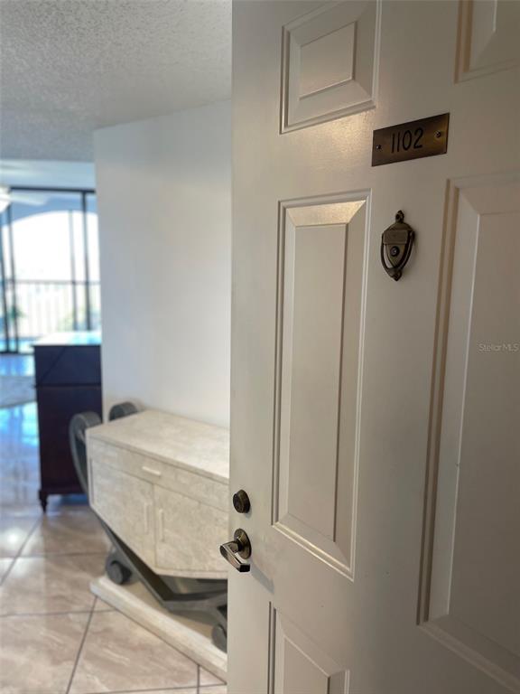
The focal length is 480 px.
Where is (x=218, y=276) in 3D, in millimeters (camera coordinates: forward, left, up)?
(2211, 188, 325)

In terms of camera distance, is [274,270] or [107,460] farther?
[107,460]

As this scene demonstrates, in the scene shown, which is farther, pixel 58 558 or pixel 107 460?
pixel 58 558

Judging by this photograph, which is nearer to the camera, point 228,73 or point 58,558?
point 228,73

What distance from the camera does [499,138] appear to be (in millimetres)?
578

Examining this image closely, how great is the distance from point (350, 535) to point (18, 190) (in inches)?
284

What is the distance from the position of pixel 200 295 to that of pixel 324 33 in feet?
5.22

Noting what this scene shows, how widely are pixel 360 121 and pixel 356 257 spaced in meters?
0.20

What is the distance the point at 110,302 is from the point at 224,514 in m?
1.44

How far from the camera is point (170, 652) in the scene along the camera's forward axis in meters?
2.02

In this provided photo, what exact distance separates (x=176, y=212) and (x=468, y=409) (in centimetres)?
195

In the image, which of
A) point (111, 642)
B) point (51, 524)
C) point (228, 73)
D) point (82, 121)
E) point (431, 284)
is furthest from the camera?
point (51, 524)

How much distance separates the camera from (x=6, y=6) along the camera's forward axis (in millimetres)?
1305

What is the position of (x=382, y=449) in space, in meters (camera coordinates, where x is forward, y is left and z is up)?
(0.75, -0.19, -0.16)

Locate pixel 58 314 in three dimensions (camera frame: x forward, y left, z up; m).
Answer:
(7.52, 3.14, 0.51)

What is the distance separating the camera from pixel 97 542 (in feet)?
9.19

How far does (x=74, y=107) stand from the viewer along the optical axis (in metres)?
2.21

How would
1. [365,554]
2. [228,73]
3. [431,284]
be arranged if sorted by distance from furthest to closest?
[228,73] > [365,554] > [431,284]

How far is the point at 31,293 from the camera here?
290 inches

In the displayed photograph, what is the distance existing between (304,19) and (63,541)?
2.87 meters

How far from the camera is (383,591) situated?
2.54 ft

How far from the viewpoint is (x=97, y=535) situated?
2.87 m

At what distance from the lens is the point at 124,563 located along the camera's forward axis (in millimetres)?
2275
